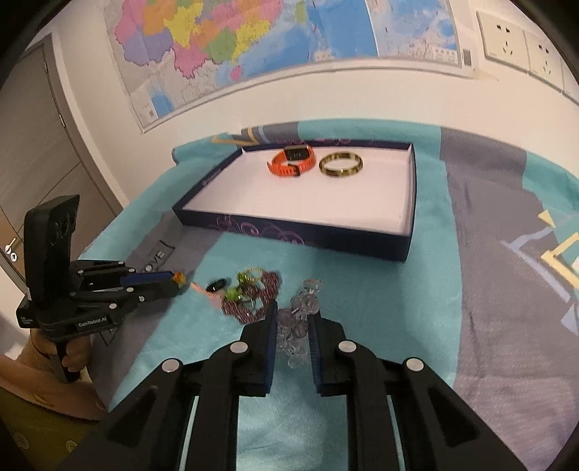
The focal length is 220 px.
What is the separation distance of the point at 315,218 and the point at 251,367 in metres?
0.18

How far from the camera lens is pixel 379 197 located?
0.23 metres

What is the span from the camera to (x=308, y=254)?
0.663ft

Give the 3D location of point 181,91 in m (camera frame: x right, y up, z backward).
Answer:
(-0.284, 0.413, -0.411)

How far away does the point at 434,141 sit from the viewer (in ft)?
0.86

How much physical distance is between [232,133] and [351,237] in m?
0.42

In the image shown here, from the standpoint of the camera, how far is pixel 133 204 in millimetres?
438

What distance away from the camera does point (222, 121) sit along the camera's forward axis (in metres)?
0.45

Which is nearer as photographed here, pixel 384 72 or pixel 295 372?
pixel 295 372

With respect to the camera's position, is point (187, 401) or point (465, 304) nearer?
point (187, 401)

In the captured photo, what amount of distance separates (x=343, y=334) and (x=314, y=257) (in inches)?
4.52

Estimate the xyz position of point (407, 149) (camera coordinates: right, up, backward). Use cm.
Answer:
(16.1, 14.0, -25.1)

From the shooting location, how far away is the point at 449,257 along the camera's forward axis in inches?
6.20

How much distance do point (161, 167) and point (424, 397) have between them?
36.50 inches

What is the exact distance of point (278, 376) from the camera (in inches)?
5.26

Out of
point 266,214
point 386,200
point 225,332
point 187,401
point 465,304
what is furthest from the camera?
point 266,214

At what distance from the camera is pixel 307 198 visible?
260 mm

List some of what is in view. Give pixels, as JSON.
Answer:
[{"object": "clear crystal bracelet", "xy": [300, 319]}]
